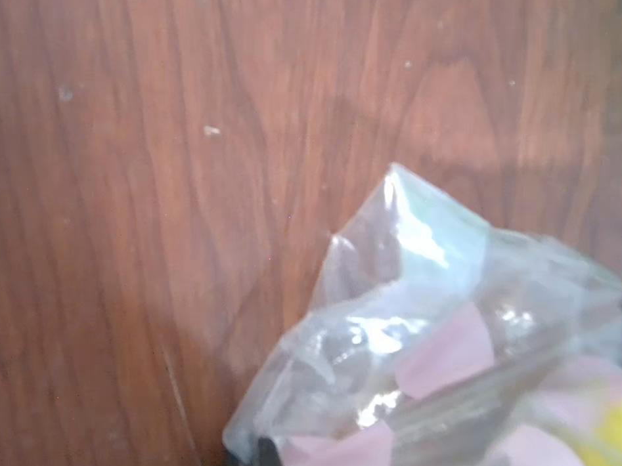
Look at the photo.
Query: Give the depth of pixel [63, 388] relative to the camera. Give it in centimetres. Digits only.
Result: 7.8
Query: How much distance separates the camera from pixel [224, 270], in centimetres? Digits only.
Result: 8.9
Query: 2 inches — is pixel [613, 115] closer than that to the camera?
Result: no
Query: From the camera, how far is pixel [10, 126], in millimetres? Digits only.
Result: 65
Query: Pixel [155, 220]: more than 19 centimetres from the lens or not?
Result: no
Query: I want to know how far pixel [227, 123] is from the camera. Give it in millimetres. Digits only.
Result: 83
